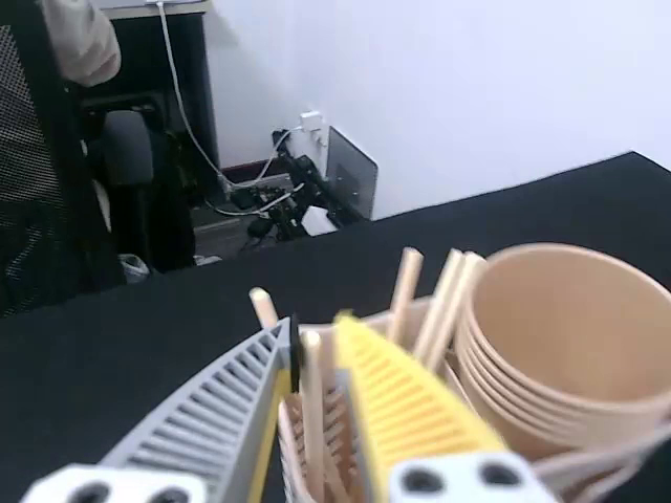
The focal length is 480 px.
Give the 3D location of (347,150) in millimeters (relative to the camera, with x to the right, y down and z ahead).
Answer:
(74, -297, 1478)

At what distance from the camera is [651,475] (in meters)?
0.31

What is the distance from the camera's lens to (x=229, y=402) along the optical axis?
0.309 ft

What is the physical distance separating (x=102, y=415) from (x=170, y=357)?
0.198 ft

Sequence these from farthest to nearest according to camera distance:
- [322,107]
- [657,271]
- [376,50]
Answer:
[322,107]
[376,50]
[657,271]

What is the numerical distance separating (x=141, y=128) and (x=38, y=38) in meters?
0.35

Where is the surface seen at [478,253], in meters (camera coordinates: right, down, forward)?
(0.157, 0.007, 0.485)

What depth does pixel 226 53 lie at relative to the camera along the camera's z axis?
161.4 centimetres

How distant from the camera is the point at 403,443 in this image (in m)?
0.09

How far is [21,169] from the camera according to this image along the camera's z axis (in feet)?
1.80

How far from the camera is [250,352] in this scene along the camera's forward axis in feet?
0.36

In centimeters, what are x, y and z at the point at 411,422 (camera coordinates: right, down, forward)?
(1.7, 3.4, 9.1)

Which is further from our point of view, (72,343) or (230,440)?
(72,343)

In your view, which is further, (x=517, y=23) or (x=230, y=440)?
(x=517, y=23)

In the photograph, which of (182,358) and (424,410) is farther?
(182,358)

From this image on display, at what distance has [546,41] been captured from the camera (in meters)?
0.76

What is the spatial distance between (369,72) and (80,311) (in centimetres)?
102.7

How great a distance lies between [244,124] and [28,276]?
1.27 m

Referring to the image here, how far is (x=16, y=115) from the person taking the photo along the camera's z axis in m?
0.51

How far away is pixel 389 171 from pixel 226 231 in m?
0.69

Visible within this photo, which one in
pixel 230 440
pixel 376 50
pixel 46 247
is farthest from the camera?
pixel 376 50

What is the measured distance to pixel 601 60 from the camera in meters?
0.69

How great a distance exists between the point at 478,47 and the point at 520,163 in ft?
0.75
